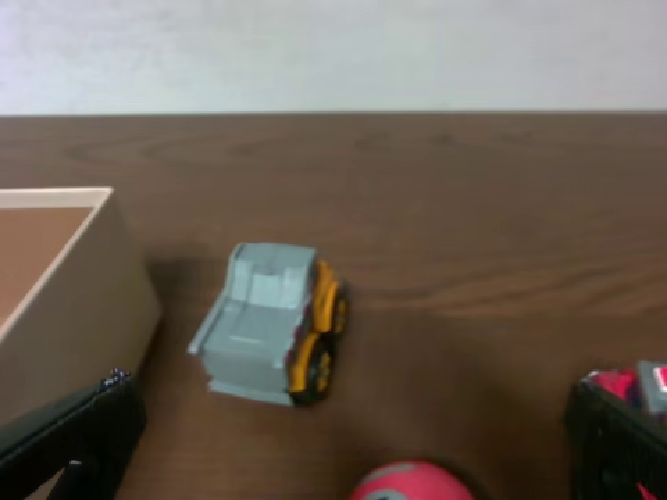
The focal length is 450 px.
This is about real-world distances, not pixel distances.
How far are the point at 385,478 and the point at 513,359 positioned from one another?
13.7 cm

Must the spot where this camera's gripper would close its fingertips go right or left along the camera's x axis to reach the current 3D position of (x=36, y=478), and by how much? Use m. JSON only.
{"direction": "left", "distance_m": 0.047}

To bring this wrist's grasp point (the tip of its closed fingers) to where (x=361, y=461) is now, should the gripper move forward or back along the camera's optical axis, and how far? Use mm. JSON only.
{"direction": "forward", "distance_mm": 135}

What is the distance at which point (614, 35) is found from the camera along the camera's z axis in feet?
1.643

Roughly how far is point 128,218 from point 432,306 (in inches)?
11.04

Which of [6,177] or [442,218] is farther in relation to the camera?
[6,177]

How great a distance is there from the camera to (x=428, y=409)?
25.0cm

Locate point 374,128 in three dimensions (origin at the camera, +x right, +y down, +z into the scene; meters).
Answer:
(0.050, -0.146, 0.540)

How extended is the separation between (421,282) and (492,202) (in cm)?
13.1

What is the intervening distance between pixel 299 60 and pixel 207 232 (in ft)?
0.889

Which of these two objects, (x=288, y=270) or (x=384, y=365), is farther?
(x=384, y=365)

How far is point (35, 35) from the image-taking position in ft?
1.783

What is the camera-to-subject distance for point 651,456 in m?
0.067

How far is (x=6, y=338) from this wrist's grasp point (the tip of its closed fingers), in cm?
15.3

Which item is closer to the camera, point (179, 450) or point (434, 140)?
point (179, 450)

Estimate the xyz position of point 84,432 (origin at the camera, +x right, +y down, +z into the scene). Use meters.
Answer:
(-0.042, 0.031, 0.078)

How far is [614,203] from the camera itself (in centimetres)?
39.8

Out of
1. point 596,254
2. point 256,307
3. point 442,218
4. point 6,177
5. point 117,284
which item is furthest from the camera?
point 6,177

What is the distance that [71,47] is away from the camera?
55.0cm

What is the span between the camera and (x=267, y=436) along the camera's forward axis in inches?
9.57

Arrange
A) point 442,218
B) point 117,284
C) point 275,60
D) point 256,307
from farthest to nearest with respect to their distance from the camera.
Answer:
1. point 275,60
2. point 442,218
3. point 117,284
4. point 256,307

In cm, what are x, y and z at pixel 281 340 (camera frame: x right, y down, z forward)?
(-2.4, 4.3, 21.5)

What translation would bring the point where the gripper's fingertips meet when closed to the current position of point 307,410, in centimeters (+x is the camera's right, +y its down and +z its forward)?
(-1.8, 5.6, 16.0)

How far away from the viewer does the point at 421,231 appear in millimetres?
378

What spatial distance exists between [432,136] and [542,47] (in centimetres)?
16.9

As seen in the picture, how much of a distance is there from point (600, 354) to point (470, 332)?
0.262 feet

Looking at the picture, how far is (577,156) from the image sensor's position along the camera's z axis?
469 millimetres
